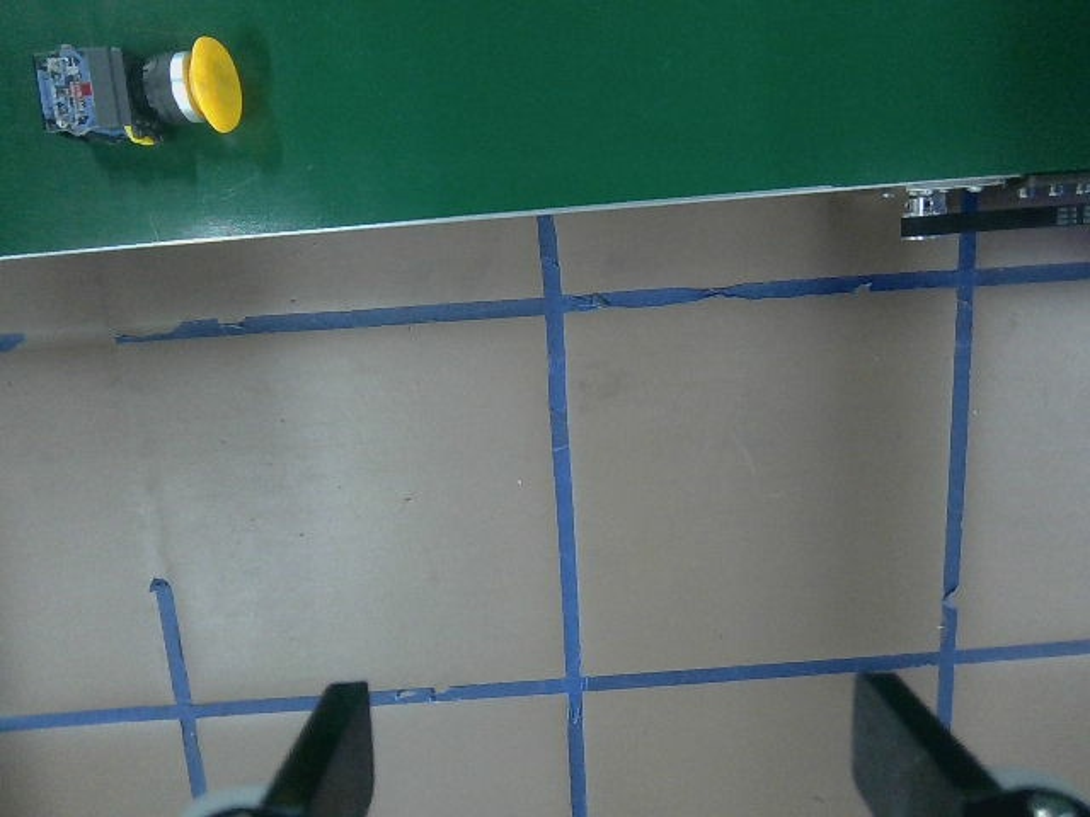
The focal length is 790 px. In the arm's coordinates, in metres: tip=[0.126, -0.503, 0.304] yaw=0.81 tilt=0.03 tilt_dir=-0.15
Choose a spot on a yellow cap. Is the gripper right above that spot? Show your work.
Yellow cap: pixel (213, 84)
Going straight down, the gripper lands at: (559, 434)
Gap right in the picture ~ -0.151 m
Gap up in the picture ~ 0.176 m
Picture right, in the arm's axes = (cos(yaw), sin(yaw)) = (cos(0.81), sin(0.81)) = (0.689, 0.724)
Picture up, in the arm's axes = (-sin(yaw), cos(yaw)) = (-0.724, 0.689)
Move = gap right * picture right + gap up * picture up = -0.151 * (0.689, 0.724) + 0.176 * (-0.724, 0.689) = (-0.231, 0.012) m
Goal = tip + move = (0.126, -0.503) + (-0.231, 0.012) = (-0.105, -0.491) m
Length of the move = sqrt((-0.231)**2 + 0.012**2) = 0.231 m
Lined up (within 0.02 m)? 0.231 >= 0.02, so no
